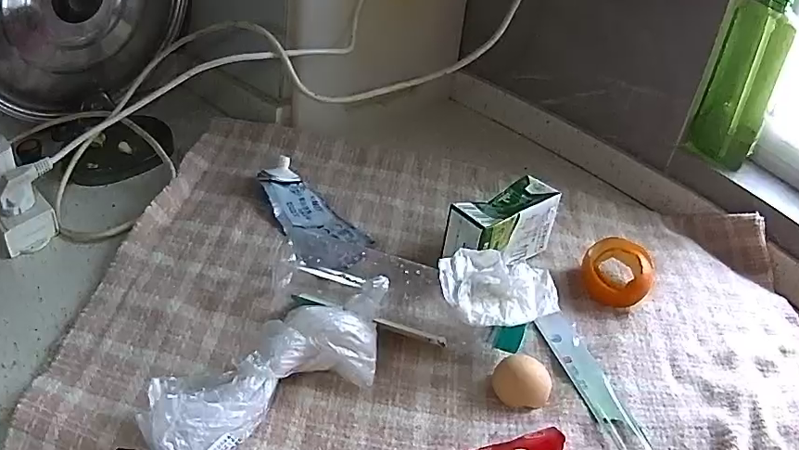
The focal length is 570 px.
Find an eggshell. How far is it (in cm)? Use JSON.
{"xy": [520, 380], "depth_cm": 37.8}
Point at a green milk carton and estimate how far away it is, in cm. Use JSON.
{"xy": [502, 216], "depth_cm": 45.7}
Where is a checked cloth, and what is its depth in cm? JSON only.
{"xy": [711, 379], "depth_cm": 41.2}
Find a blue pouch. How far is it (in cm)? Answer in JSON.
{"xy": [308, 212], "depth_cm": 51.6}
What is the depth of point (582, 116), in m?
0.669
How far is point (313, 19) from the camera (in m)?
0.534
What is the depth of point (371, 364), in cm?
37.2
